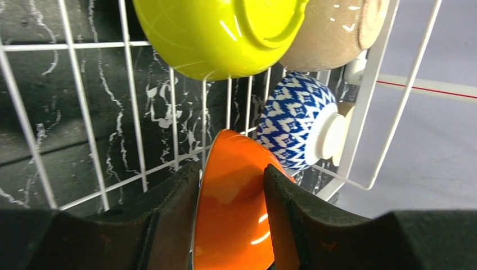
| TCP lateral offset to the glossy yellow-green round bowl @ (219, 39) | left 0.5 centimetres |
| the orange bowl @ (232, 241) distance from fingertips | 4.3 centimetres |
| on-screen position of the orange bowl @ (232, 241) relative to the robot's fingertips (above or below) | below |
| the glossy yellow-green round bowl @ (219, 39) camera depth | 12.0 centimetres |
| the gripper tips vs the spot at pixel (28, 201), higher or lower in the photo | higher |
